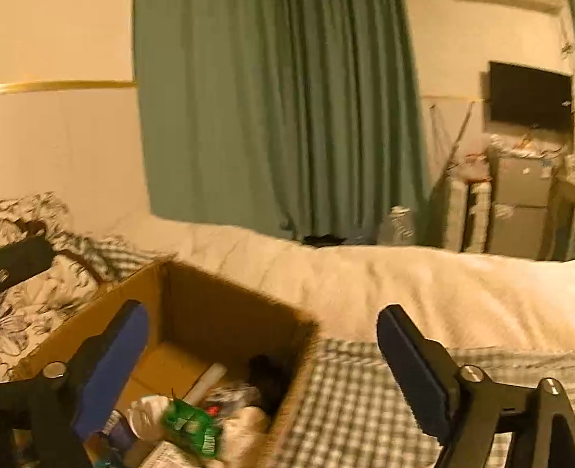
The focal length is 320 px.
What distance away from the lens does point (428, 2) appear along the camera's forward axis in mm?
1709

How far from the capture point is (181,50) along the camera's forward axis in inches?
43.32

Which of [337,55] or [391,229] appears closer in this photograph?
[391,229]

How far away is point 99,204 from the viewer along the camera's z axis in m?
0.807

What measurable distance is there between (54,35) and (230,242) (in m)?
0.759

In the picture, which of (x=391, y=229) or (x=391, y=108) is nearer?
(x=391, y=229)

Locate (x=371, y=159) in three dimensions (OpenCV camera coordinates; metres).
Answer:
(0.624, -0.539, 2.274)

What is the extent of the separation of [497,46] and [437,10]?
0.503 meters

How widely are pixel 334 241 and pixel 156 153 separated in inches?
67.09

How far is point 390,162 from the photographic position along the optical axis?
2.216 meters

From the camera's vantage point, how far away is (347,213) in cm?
247.7

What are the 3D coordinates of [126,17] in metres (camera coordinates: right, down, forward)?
(-0.524, -0.712, 0.785)

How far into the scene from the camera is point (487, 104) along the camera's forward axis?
1788 millimetres

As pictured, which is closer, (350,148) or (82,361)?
(82,361)

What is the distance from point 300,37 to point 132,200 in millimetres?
1943

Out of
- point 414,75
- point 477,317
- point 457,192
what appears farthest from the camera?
point 414,75

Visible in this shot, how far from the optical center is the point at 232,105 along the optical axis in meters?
1.522

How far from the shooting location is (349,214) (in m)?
2.477

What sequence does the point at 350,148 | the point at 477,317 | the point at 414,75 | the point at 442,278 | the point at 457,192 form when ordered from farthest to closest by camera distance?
1. the point at 350,148
2. the point at 414,75
3. the point at 457,192
4. the point at 442,278
5. the point at 477,317

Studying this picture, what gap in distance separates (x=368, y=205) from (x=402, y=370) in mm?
2374

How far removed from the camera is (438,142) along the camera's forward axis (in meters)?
2.031

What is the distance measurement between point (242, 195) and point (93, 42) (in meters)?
1.104

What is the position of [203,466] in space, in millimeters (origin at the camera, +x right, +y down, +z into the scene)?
(-68, 202, 217)
